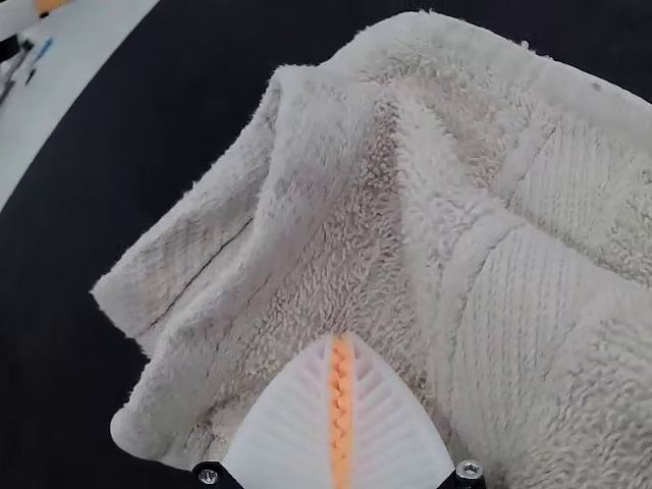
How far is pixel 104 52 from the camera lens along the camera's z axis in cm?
40.4

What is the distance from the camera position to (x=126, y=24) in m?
0.402

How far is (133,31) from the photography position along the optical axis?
1.326 feet

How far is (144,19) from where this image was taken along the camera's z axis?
40.3 centimetres

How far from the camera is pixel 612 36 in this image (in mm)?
132

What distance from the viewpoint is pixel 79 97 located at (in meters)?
0.408
